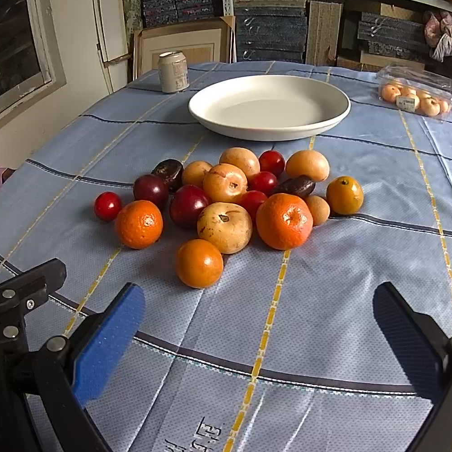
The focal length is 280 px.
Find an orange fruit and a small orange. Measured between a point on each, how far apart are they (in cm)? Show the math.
Orange fruit: pixel (283, 219), depth ≈ 22.5 cm
Small orange: pixel (198, 262), depth ≈ 20.0 cm
Difference across the image ≈ 7.2 cm
Depth difference = 22.5 - 20.0 = 2.5 cm
Distance = √(difference across the image² + depth difference²) = √(7.2² + 2.5²) = 7.6 cm
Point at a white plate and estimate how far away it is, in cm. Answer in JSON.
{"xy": [251, 107], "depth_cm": 46.7}
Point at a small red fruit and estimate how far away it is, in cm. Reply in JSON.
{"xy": [108, 205], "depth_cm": 26.4}
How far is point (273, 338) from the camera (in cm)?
18.5
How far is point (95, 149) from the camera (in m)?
0.40
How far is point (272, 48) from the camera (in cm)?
135.7
